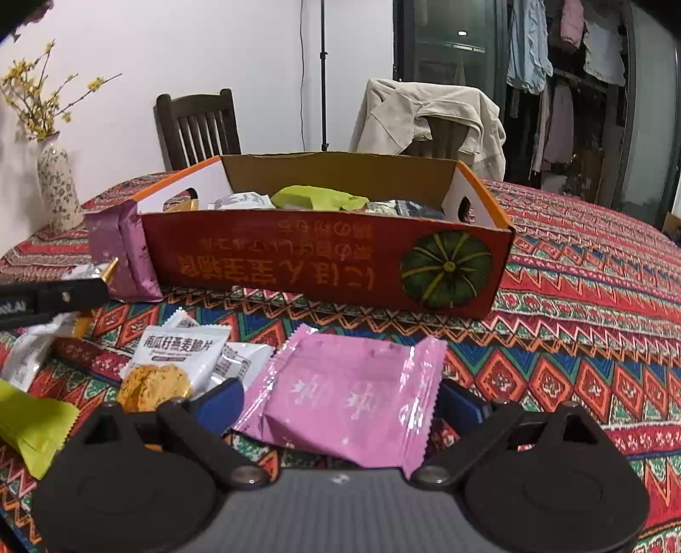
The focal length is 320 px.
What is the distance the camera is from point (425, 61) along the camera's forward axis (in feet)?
4.765

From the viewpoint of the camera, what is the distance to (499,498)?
4.5 cm

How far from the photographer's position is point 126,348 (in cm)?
18.8

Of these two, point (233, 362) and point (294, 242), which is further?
point (294, 242)

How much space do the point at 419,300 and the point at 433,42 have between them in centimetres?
205.4

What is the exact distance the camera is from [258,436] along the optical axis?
0.124 metres

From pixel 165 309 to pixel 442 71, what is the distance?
2085mm

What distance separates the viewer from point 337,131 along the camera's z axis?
1639 mm

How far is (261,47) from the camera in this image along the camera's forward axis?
105.3 cm

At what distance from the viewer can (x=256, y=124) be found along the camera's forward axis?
1.222 metres

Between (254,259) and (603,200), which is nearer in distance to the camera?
(254,259)

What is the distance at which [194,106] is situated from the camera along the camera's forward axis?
0.803 meters

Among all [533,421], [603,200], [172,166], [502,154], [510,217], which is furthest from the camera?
[603,200]

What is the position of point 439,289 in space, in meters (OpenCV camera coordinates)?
(0.064, -0.012, 0.202)

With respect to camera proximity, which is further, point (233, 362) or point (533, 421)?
point (233, 362)

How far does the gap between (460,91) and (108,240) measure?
116.5 centimetres

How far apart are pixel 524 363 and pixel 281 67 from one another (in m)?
1.713

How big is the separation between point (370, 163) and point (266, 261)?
0.756 feet

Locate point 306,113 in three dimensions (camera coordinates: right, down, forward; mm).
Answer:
(-201, -1102, 1546)

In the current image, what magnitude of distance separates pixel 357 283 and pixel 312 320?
0.040 metres

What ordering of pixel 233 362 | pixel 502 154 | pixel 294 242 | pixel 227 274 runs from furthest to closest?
pixel 502 154 > pixel 227 274 > pixel 294 242 > pixel 233 362

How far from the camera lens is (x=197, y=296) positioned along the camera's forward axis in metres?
0.237

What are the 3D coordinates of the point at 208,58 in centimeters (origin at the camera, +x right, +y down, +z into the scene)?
(-48.4, -90.5, 80.3)
